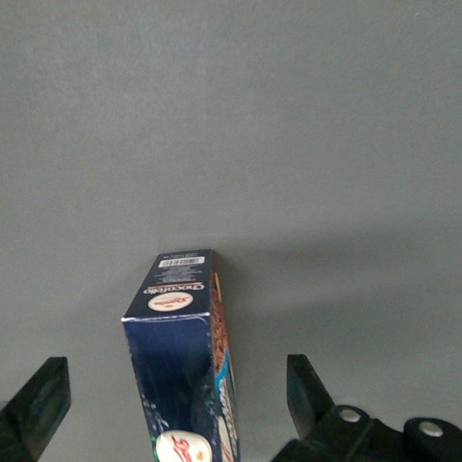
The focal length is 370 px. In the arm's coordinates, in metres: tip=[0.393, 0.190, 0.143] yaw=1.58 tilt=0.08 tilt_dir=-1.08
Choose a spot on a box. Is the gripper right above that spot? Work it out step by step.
Box: pixel (181, 361)
Spot straight below the gripper: (180, 331)
Offset right in the image ≈ 0.000 m
Offset up in the image ≈ -0.017 m
Image right, in the arm's axes = (cos(yaw), sin(yaw)) = (cos(1.58), sin(1.58)) = (-0.009, 1.000)
Image up, in the arm's axes = (-sin(yaw), cos(yaw)) = (-1.000, -0.009)
Move = offset right × image right + offset up × image up = 0.000 × (-0.009, 1.000) + (-0.017) × (-1.000, -0.009) = (0.017, 0.000) m
New position = tip + move = (0.393, 0.190) + (0.017, 0.000) = (0.410, 0.190) m
Length of the move = √(0.017² + 0.000²) = 0.017 m
Lined up (within 0.02 m)? 0.017 < 0.02, so yes
